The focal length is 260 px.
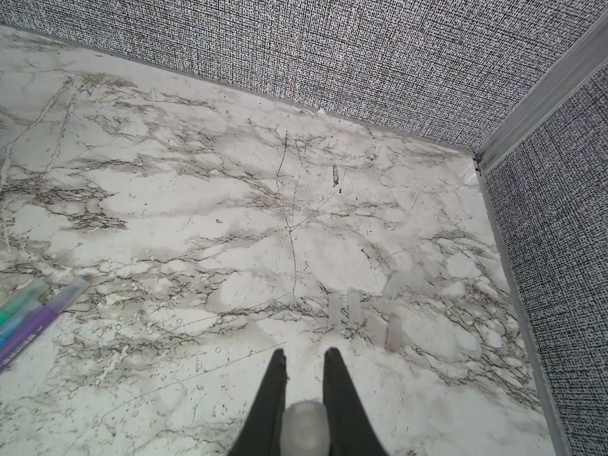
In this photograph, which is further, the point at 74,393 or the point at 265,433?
the point at 74,393

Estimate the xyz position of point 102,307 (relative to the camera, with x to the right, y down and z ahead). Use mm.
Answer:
(-219, 81, 284)

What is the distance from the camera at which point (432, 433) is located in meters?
0.280

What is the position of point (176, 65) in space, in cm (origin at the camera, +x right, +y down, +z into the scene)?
(-26.2, -31.2, 52.2)

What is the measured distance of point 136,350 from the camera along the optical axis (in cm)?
27.2

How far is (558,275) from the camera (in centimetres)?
38.7

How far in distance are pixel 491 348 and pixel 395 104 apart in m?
0.432

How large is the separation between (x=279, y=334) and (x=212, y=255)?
0.126 metres

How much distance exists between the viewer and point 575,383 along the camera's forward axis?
345 mm

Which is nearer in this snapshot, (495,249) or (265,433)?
(265,433)

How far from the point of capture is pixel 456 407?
0.972 feet

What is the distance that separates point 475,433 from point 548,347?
0.686ft

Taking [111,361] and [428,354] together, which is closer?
[111,361]

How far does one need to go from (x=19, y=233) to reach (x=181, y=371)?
0.250m

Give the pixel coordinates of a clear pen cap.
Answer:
(304,426)

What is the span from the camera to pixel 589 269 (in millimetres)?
348

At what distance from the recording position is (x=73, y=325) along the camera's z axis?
27.3 cm

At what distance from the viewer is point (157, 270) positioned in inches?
12.29
